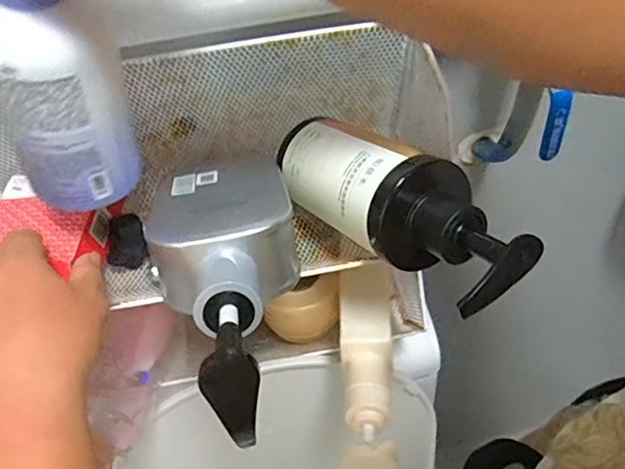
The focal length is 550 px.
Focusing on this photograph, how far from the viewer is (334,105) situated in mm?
443

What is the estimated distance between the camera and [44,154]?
0.29 metres

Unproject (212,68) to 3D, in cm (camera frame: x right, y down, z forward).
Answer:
(-7.0, -11.7, 38.4)

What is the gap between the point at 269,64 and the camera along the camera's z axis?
0.39m

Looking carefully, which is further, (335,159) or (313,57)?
(313,57)

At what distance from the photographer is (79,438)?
0.25 meters

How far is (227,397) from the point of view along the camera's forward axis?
0.24m

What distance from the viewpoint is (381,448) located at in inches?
14.70

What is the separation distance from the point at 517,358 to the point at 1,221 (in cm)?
90.1

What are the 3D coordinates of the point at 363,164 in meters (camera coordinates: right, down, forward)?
(0.031, -0.043, 0.334)

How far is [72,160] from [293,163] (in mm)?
150

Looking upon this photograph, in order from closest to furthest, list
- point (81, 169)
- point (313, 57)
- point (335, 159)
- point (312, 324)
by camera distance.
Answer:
point (81, 169) < point (335, 159) < point (313, 57) < point (312, 324)

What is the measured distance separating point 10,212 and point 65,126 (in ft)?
0.53

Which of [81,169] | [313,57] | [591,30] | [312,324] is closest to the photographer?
[591,30]

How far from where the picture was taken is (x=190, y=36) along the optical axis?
14.37 inches

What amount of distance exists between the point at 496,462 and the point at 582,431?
0.78 metres

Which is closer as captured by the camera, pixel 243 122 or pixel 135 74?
pixel 135 74

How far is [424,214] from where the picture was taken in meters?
0.32

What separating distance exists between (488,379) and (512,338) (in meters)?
0.10

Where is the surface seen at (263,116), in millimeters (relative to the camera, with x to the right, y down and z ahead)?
(-39, -94, 435)

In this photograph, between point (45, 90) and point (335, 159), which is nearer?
point (45, 90)

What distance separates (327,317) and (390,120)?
0.19m

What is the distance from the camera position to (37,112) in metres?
0.27
